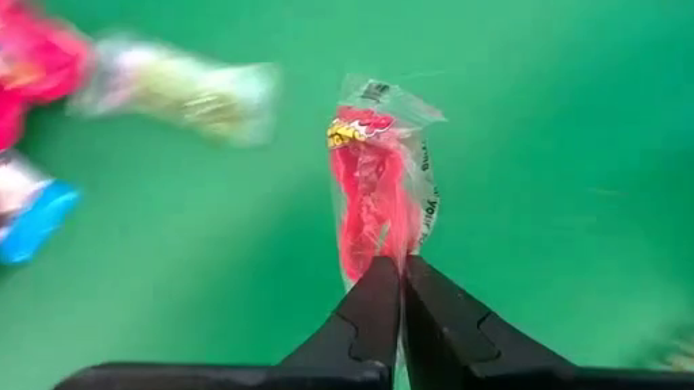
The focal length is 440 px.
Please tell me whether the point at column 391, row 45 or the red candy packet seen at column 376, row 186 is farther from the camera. The farther one is the point at column 391, row 45.
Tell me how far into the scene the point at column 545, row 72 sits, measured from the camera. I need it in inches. I'd estimate 8.1 inches.
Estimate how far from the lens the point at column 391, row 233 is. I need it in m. It's about 0.108 metres away.
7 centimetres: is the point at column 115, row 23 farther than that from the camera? yep
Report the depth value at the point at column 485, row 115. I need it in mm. Depth: 200 millimetres.
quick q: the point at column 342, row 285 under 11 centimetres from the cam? nope
